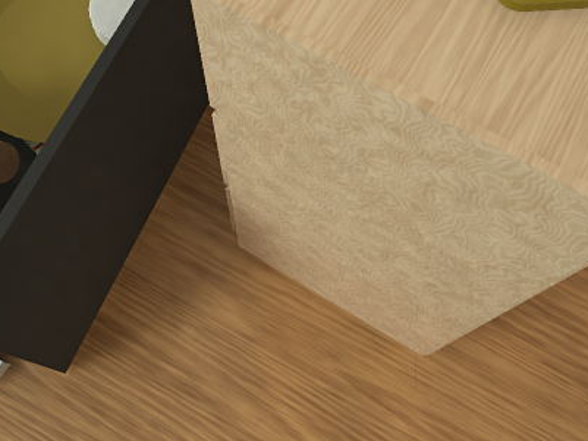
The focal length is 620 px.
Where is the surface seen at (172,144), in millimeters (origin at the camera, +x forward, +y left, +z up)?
(586, 115, 72)

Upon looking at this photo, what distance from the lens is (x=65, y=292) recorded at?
0.482 metres

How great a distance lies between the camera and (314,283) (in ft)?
1.832

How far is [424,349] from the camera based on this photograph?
21.38 inches

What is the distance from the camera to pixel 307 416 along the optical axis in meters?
0.548

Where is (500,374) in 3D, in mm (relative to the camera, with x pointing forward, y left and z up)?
(565, -184, -137)

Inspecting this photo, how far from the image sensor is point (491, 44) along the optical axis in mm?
250

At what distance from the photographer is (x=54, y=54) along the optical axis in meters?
0.593

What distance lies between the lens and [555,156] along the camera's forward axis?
0.234 m

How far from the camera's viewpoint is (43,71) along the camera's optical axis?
589mm

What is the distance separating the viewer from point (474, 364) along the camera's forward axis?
56.7cm
